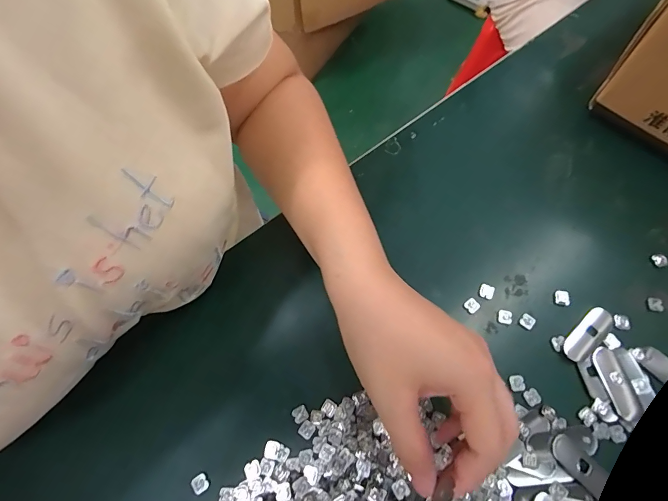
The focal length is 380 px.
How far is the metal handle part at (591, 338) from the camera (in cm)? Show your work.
Edges: (607, 311), (567, 358)
True size ≈ 4.7 cm
Apparent size = √((607 − 567)² + (358 − 311)²) = 62 px
Distance = focal length × true size ÷ apparent size = 380 × 4.7 ÷ 62 = 28.8 cm
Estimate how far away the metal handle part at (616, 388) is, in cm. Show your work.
Edges: (597, 348), (633, 420)
True size ≈ 5.8 cm
Apparent size = √((633 − 597)² + (420 − 348)²) = 80 px
Distance = focal length × true size ÷ apparent size = 380 × 5.8 ÷ 80 = 27.6 cm
